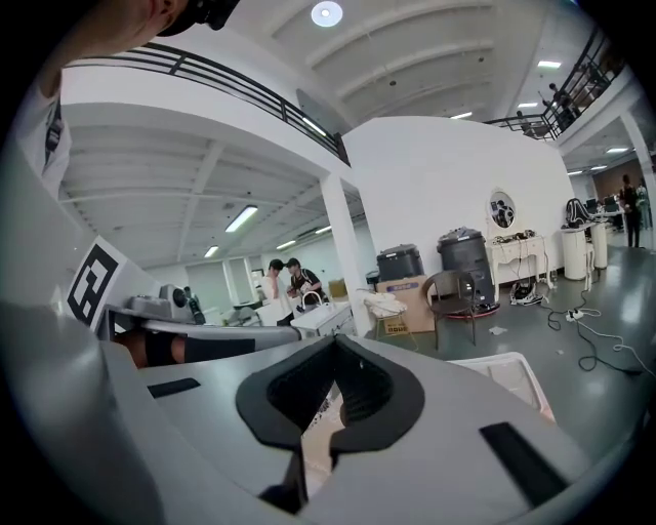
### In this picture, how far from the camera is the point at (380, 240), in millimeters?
Maybe 2537mm.

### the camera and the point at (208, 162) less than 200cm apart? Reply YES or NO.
YES

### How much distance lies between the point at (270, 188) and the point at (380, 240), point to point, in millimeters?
approx 2023mm

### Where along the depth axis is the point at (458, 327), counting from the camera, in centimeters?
Roughly 135.6cm.

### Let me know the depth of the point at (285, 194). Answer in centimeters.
263.5cm.

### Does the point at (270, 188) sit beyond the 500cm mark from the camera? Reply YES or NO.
NO

